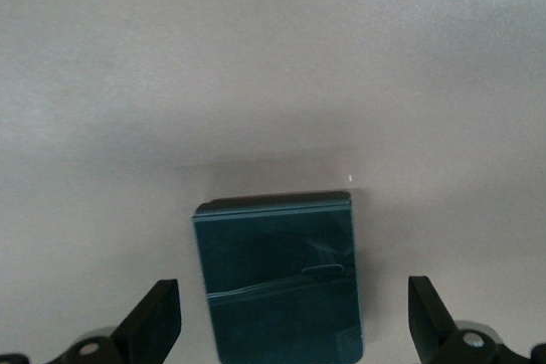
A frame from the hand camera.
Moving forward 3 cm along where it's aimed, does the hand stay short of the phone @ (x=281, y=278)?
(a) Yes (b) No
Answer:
b
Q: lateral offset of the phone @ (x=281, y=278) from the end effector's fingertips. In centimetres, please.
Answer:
left by 0.6 cm
